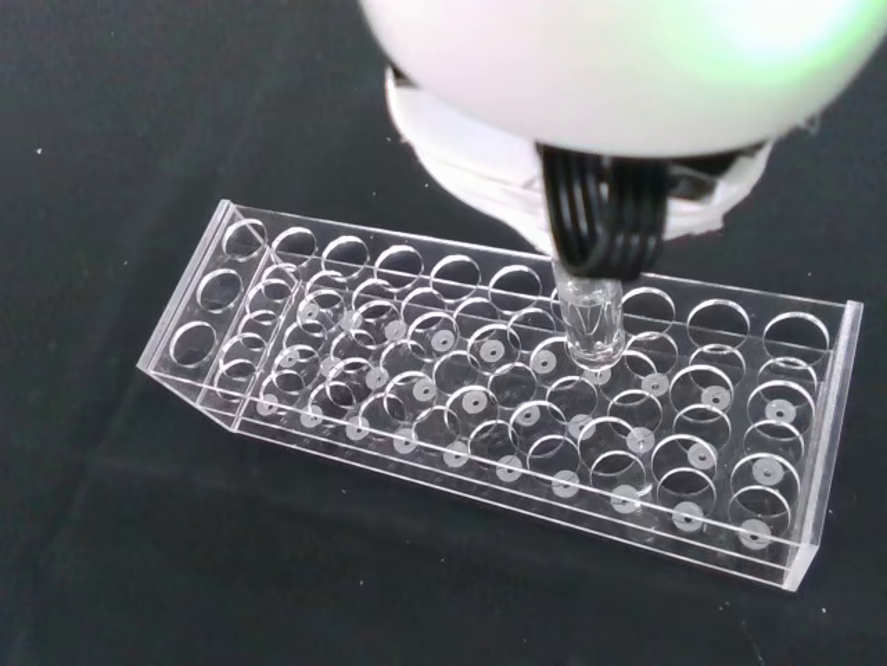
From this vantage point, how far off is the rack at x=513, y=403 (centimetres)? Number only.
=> 33.2
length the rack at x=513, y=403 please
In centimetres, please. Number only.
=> 23.8
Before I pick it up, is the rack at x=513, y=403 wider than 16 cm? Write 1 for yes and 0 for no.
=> 0
